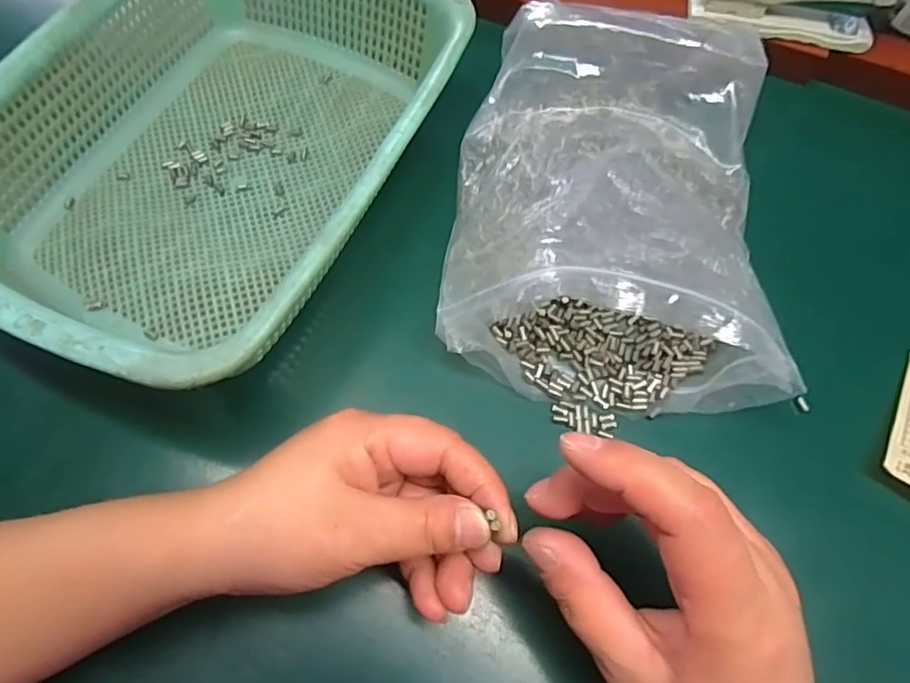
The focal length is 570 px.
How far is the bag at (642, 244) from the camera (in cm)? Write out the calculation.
Edges: (612, 8), (612, 434)
Actual span ≈ 24.3 cm
Apparent span = 434 − 8 = 426 px
Distance from the camera = focal length × actual span ÷ apparent span = 570 × 24.3 ÷ 426 = 32.5 cm
